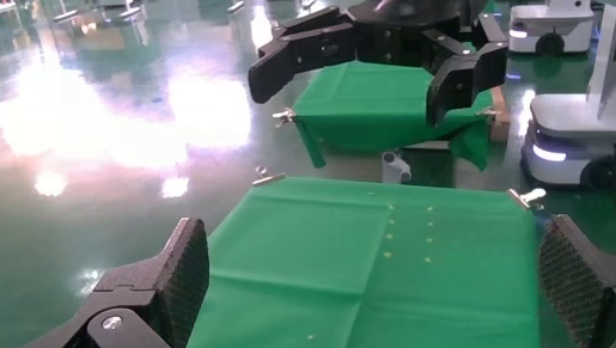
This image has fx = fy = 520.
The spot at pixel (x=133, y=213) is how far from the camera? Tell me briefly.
The depth is 2.50 m.

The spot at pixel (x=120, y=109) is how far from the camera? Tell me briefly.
The depth is 3.67 m.

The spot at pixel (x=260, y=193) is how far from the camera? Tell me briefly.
The depth is 1.14 m.

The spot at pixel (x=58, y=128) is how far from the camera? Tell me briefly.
The depth is 3.40 m.

